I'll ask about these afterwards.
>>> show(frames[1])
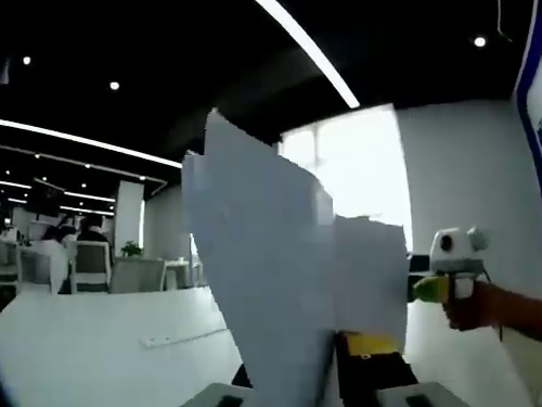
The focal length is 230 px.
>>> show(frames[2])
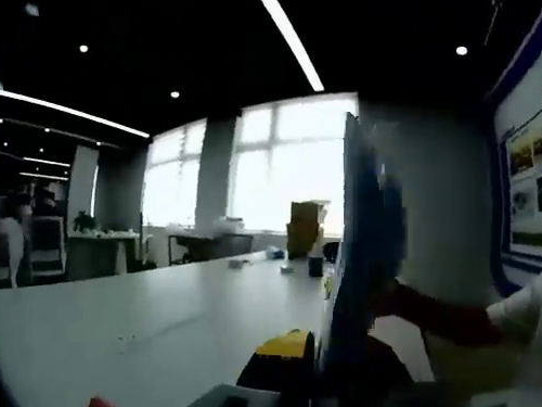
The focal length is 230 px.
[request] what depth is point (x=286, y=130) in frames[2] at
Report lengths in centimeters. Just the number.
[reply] 293
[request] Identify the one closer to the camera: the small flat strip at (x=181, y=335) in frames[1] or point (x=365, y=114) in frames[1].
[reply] small flat strip at (x=181, y=335) in frames[1]
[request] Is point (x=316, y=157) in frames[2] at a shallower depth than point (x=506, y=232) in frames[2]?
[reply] no
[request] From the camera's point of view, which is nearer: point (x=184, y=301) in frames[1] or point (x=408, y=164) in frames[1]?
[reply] point (x=184, y=301) in frames[1]
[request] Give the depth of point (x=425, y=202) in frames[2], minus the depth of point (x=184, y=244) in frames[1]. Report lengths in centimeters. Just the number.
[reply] -279
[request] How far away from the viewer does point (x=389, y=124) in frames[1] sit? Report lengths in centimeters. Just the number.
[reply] 241
